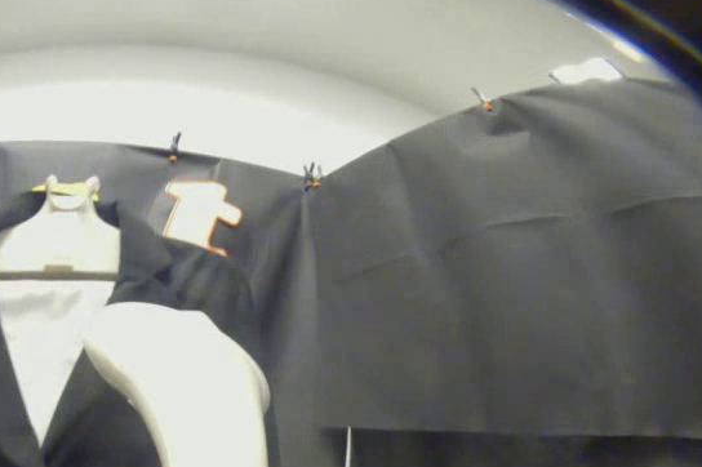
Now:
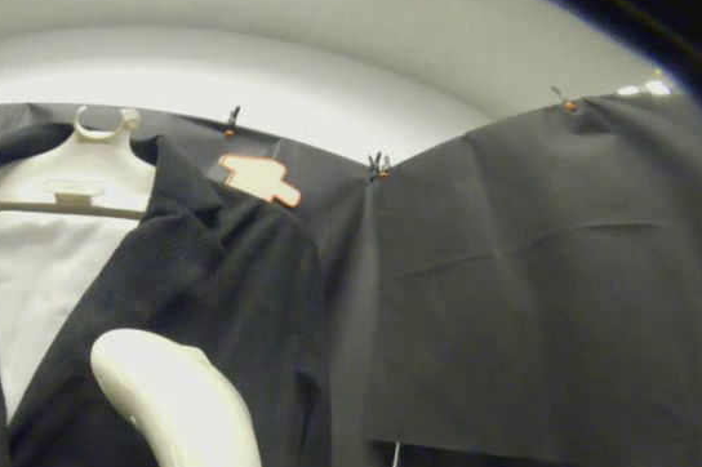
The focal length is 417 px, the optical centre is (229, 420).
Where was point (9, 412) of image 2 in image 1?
[40, 439]
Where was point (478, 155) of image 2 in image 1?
[399, 162]
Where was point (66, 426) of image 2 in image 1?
[84, 440]
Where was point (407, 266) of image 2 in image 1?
[341, 270]
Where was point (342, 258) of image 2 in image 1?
[282, 271]
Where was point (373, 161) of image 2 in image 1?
[307, 171]
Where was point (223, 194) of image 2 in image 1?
[173, 250]
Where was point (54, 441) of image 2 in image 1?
[77, 452]
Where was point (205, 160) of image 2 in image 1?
[153, 191]
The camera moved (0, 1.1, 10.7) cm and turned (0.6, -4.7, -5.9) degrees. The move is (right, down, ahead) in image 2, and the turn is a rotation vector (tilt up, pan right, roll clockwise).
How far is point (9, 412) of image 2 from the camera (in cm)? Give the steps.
In image 1: (40, 439)
Lens distortion: too large to triangulate
Depth ≈ 22.3 cm
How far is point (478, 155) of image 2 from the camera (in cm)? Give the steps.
In image 1: (399, 162)
Lens distortion: too large to triangulate
Depth ≈ 53.4 cm
